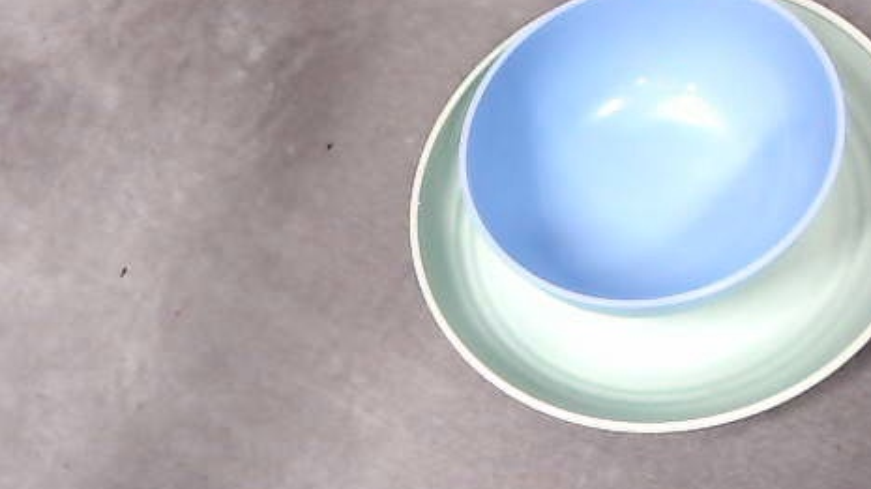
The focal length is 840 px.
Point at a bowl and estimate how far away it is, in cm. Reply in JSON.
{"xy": [654, 141], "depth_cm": 37.0}
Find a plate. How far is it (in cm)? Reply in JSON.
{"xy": [870, 289], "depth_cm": 30.9}
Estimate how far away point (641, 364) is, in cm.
33.4
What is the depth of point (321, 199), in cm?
40.9
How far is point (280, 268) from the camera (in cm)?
40.2
